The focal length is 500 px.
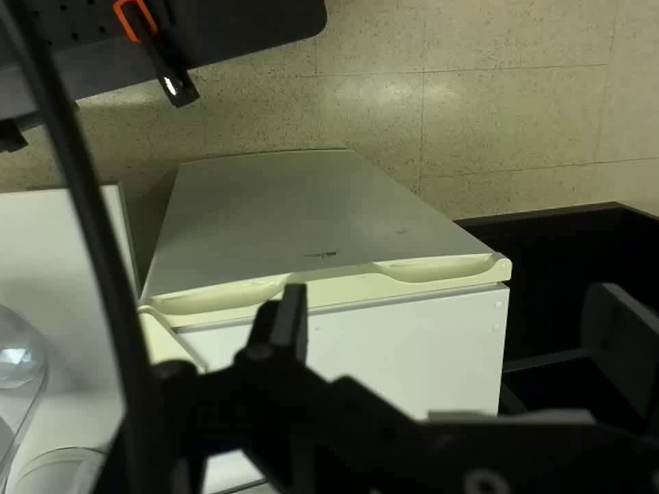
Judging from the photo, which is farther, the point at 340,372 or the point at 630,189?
the point at 630,189

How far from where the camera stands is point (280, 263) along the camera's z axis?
661 mm

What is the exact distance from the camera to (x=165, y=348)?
23.46 inches

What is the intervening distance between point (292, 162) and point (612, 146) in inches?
40.53

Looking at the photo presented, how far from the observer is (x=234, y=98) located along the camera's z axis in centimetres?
130.2

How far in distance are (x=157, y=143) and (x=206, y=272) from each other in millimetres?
775

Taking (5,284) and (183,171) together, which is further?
(183,171)

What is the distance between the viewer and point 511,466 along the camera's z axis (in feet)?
0.271

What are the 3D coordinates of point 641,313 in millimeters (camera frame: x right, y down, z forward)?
(85, 18, 134)

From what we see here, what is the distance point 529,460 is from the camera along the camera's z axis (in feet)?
0.281

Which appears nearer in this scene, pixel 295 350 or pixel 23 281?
pixel 295 350

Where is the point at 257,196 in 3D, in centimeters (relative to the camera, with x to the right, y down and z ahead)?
(-13.9, -9.7, 97.9)

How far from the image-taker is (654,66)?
4.830 ft

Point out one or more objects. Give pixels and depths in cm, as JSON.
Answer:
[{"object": "floor", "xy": [515, 116], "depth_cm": 144.9}, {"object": "fridge", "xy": [330, 230], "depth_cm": 77.1}]

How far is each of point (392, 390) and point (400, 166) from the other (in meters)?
0.882

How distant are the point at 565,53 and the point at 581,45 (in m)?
0.050

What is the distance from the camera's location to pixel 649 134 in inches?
61.22

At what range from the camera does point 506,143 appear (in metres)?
1.473
